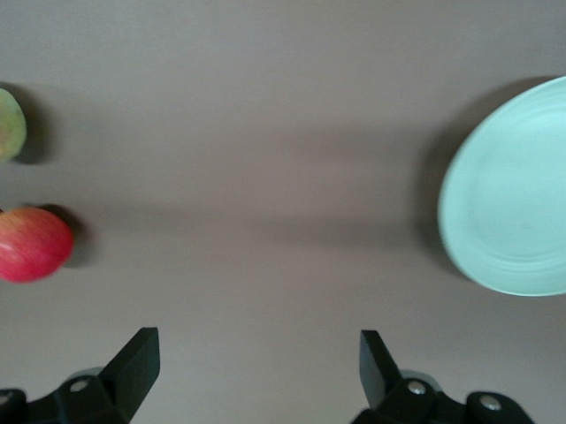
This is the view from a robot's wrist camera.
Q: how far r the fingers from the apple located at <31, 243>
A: 28.7 cm
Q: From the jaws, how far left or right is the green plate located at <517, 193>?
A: Right by 24.8 cm
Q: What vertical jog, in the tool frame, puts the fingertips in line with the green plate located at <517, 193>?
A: Up by 5.8 cm
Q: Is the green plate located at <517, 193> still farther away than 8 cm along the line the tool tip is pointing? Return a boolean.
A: True
